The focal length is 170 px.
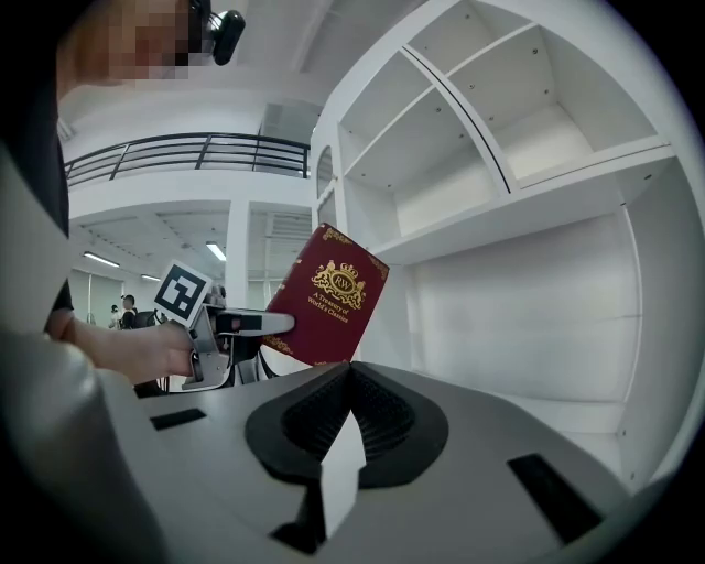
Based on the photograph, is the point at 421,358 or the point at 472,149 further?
the point at 421,358

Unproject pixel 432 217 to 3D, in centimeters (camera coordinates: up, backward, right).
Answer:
(21.6, -52.3, 27.7)

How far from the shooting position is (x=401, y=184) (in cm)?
59.6

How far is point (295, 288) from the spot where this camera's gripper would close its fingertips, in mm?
165

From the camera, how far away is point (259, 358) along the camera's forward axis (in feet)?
3.56

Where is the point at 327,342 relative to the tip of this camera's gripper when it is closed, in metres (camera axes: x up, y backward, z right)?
(-0.044, -0.144, -0.031)

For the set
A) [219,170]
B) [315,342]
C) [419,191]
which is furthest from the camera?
[219,170]

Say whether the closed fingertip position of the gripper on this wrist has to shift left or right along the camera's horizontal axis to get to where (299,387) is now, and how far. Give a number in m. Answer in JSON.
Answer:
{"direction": "left", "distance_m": 0.020}

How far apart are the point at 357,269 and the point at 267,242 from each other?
344.6 centimetres

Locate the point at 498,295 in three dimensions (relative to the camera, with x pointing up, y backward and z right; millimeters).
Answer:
(-44, -383, 416)

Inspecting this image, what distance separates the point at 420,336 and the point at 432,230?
485 mm

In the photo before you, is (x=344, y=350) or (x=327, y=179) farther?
(x=327, y=179)

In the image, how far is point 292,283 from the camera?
0.24m

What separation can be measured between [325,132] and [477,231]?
2.18m

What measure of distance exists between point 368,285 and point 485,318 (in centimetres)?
40.7

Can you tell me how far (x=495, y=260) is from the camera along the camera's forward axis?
0.39 m

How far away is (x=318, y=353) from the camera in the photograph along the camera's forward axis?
9.56 inches

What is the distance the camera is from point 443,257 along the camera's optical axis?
0.54 m

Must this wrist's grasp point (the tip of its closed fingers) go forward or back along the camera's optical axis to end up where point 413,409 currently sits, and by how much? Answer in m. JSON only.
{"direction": "back", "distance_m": 0.051}

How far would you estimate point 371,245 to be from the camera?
551 mm

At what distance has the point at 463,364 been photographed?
462 mm

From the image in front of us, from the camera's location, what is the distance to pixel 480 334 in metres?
0.42

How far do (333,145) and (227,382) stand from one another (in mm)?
1427

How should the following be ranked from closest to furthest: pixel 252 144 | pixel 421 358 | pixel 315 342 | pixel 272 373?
pixel 315 342 → pixel 421 358 → pixel 272 373 → pixel 252 144

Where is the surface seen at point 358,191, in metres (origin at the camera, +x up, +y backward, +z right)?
(0.321, -0.558, 0.024)

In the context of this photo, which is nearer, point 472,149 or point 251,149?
point 472,149

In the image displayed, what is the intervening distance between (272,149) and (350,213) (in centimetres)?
278.4
